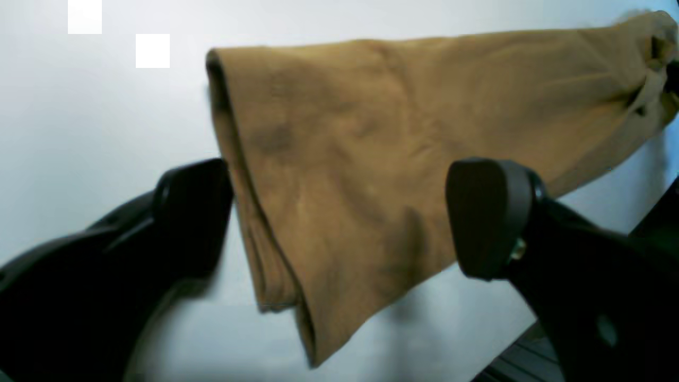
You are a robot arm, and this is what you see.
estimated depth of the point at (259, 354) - 4.8 inches
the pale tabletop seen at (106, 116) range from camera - 3.7 inches
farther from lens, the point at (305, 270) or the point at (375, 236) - The point at (375, 236)
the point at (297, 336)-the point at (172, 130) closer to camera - The point at (172, 130)
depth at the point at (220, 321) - 4.5 inches
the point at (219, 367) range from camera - 4.6 inches
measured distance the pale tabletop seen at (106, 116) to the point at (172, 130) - 0.7 inches
